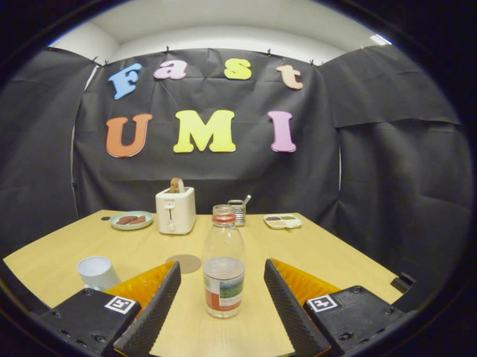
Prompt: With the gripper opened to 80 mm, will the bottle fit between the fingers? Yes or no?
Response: Yes

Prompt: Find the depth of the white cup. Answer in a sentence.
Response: The camera is separated from the white cup by 236 mm.

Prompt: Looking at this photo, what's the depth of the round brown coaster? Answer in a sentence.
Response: The distance from the camera to the round brown coaster is 409 mm.

